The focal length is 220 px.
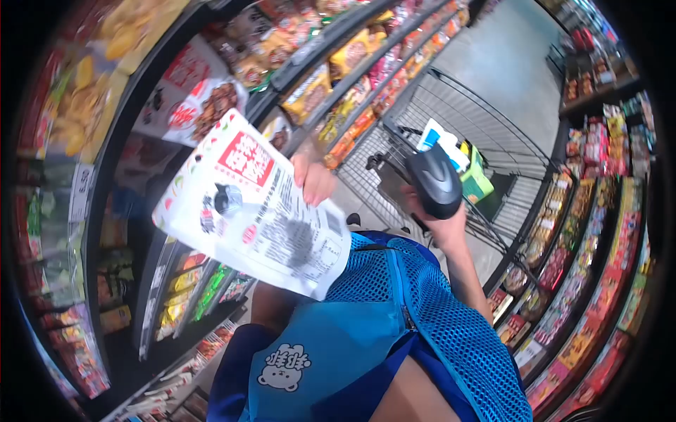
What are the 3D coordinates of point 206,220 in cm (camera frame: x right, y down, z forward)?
(-12.6, 1.3, 18.3)

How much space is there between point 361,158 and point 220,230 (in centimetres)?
127.9

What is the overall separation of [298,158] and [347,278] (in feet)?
0.66

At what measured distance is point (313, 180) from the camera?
0.981 ft

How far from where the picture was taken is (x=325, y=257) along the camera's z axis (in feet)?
0.94

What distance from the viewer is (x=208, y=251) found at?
0.615 ft

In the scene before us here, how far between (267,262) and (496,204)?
37.29 inches

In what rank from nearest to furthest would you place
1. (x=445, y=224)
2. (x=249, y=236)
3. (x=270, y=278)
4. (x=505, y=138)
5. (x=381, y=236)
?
(x=249, y=236), (x=270, y=278), (x=445, y=224), (x=381, y=236), (x=505, y=138)

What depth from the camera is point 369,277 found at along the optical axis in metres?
0.31

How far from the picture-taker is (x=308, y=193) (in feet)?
0.97

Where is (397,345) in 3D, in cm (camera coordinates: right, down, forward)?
(6.2, 13.7, 17.5)

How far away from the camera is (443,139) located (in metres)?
0.87

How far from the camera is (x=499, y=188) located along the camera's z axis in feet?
2.51

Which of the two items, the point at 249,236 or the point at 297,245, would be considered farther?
the point at 297,245

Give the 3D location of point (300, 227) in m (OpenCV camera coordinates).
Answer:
(-0.043, 0.024, 0.257)

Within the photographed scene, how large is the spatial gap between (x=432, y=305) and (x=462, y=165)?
802 millimetres

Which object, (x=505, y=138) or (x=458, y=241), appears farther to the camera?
(x=505, y=138)

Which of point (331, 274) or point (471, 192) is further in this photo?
point (471, 192)

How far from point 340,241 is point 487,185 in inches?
32.16

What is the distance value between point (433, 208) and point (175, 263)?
24.36 inches

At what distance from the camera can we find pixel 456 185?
0.26 metres

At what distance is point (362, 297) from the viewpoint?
276 mm

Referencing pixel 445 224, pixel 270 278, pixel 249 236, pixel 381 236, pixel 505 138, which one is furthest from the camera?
pixel 505 138
